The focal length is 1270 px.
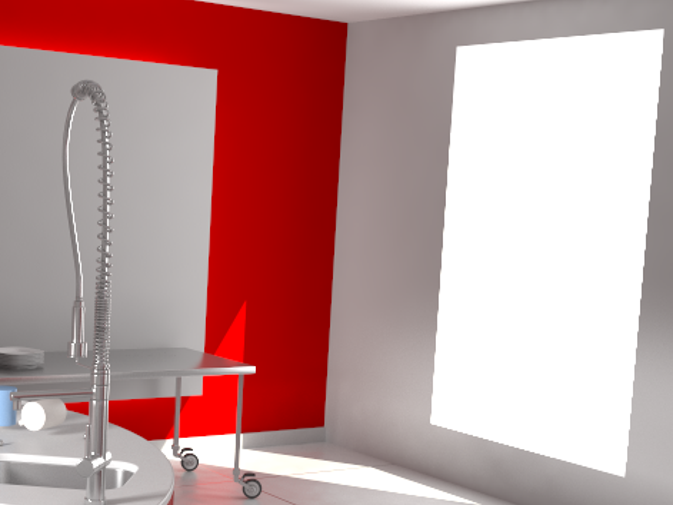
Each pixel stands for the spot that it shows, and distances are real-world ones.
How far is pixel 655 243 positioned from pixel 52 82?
10.0 feet

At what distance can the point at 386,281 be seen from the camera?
7523 mm

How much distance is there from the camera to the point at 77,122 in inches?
256

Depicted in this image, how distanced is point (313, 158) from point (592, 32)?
6.83 feet

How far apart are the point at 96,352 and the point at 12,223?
150 inches

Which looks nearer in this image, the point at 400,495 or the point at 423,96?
the point at 400,495

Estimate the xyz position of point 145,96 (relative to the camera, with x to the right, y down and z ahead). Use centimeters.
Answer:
(-101, -82, 673)

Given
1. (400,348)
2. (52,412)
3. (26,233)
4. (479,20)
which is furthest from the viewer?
(400,348)

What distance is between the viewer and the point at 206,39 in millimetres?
7273

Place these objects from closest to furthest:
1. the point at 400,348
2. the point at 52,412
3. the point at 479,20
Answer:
1. the point at 52,412
2. the point at 479,20
3. the point at 400,348

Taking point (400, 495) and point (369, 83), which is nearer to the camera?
point (400, 495)

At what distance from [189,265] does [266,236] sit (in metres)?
0.78

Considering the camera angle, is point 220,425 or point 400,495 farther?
point 220,425

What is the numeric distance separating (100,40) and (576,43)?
2516 mm

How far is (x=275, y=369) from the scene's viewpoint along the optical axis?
773cm

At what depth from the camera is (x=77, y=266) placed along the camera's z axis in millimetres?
2798

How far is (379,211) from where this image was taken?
759cm

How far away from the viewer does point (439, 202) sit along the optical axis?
23.5ft

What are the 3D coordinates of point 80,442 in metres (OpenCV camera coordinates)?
(-0.69, 0.51, 3.35)

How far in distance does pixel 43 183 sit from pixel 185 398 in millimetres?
1642

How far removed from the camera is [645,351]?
19.7 feet

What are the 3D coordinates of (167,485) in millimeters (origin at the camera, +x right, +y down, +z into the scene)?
(-397, 548, 2939)

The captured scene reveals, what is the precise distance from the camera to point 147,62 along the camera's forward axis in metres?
6.72
